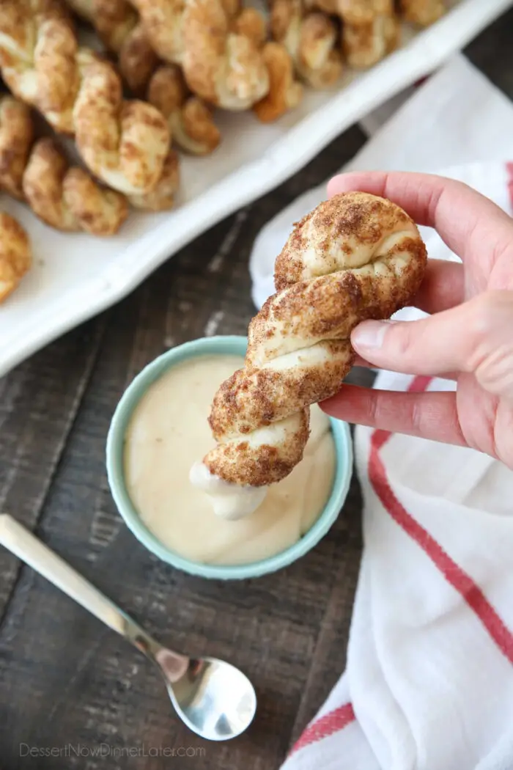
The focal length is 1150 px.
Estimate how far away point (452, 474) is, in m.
0.47
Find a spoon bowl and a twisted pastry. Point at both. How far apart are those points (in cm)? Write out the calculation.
Spoon bowl: pixel (213, 698), depth: about 44.6 cm
Twisted pastry: pixel (311, 331), depth: about 37.4 cm
Difference in the image plane: about 14.3 cm
Depth difference = 44.6 - 37.4 = 7.2 cm
Distance = sqrt(difference in the image plane^2 + depth difference^2) = sqrt(14.3^2 + 7.2^2) = 16.0 cm
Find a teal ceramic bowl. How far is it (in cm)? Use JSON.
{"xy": [133, 512], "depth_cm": 42.8}
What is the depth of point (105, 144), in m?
0.47
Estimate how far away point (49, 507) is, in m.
0.47
